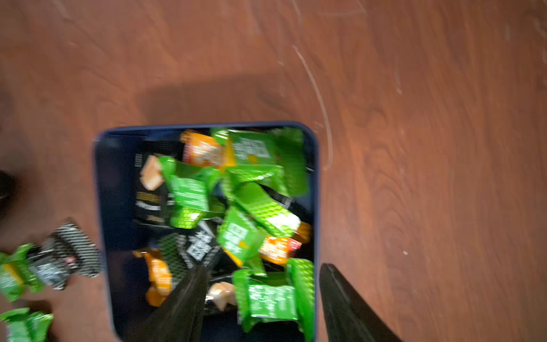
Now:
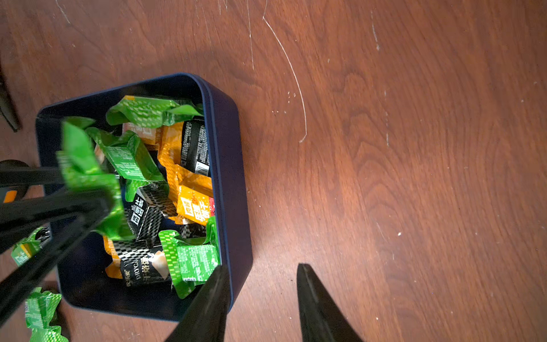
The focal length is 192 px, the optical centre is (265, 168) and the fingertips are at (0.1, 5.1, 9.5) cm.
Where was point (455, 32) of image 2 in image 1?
[464, 87]
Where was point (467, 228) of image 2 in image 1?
[458, 249]
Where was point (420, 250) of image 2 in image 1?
[421, 266]
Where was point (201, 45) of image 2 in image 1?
[229, 65]
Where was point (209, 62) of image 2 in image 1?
[236, 84]
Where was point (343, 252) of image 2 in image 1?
[357, 268]
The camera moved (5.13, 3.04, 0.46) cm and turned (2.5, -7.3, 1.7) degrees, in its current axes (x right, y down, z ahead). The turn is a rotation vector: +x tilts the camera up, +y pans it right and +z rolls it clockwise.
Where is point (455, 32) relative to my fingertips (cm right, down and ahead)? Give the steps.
Match in image 1: (464, 87)
Lens distortion: small
With the camera's turn undone = (464, 87) rotated by (-2.5, 7.3, -1.7) degrees = (515, 78)
Shift in x = 515 - 455 = 60 px
Pixels from centre = 515 - 265 = 250 px
Depth = (focal length * move right - pixels from centre * move ahead) / shift = (192 * 5.13 - 250 * 0.46) / 60 = (984.96 - 115) / 60 = 869.96 / 60 = 14.5 cm
Right of the camera ≈ 14.5 cm
Down from the camera ≈ -9.6 cm
Offset = (right, down, depth) - fingertips = (14.5, -9.6, 14.5) - (0.1, 5.1, 9.5) = (14.4, -14.7, 5.0) cm
If I closed now, would that point be between the fingertips? no
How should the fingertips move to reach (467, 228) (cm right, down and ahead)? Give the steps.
Match in image 1: (458, 249)
Lens distortion: small
With the camera's turn undone = (458, 249) rotated by (-2.5, 7.3, -1.7) degrees = (523, 266)
Shift in x = 523 - 467 = 56 px
Pixels from centre = 523 - 265 = 258 px
Depth = (focal length * move right - pixels from centre * move ahead) / shift = (192 * 5.13 - 258 * 0.46) / 56 = (984.96 - 118.68) / 56 = 866.28 / 56 = 15.5 cm
Right of the camera ≈ 16.4 cm
Down from the camera ≈ 4.6 cm
Offset = (right, down, depth) - fingertips = (16.4, 4.6, 15.5) - (0.1, 5.1, 9.5) = (16.3, -0.5, 6.0) cm
If I closed now, would that point be between the fingertips? no
